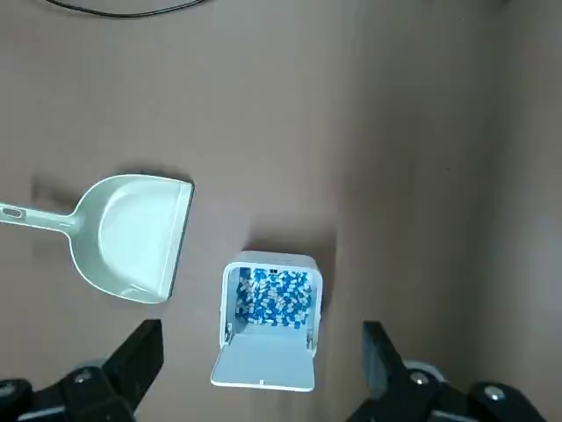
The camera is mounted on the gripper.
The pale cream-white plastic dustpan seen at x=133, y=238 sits 629 mm from the camera.
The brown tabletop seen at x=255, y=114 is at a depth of 604 mm.
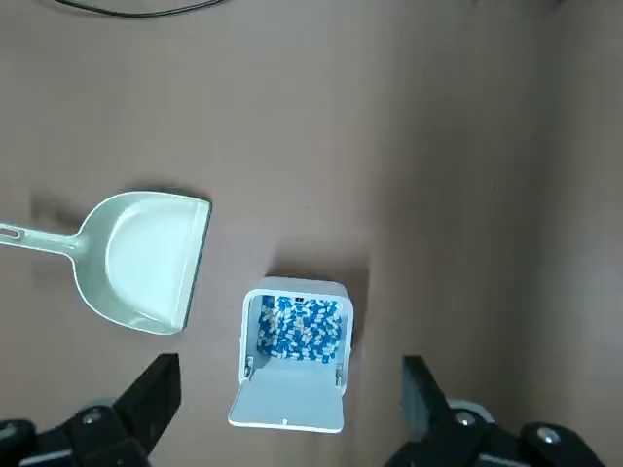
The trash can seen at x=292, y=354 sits 629 mm from the camera.
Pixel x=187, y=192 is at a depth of 618 mm.
